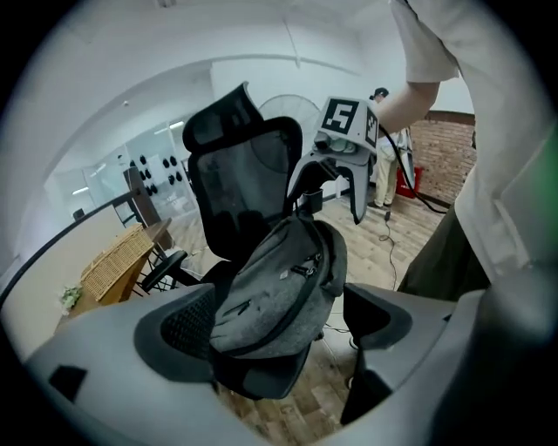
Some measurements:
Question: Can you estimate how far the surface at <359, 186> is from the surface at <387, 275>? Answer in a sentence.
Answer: The surface at <359, 186> lies at a distance from the surface at <387, 275> of about 1126 millimetres.

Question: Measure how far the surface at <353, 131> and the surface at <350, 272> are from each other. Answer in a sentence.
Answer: From the surface at <353, 131> to the surface at <350, 272> it is 1117 millimetres.

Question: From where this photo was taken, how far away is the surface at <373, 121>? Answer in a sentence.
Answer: The depth of the surface at <373, 121> is 148 millimetres.

